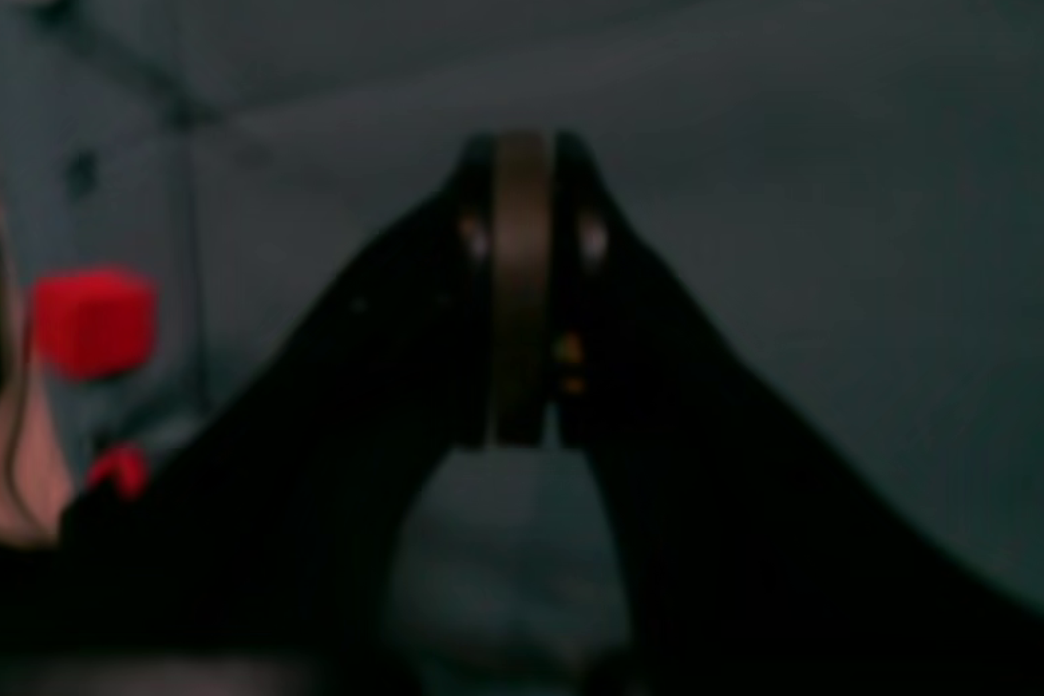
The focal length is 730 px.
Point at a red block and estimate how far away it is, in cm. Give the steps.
Position in the image: (94, 307)
Opposite edges: (87, 270), (102, 376)
Span in the image = sqrt((102 - 87)^2 + (376 - 270)^2) = 107 px
Physical span: about 4.1 cm
Depth = focal length * physical span / span in the image = 730 * 4.1 / 107 = 28.0 cm
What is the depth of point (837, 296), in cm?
14.2
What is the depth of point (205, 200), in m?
0.250
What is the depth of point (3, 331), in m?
0.338
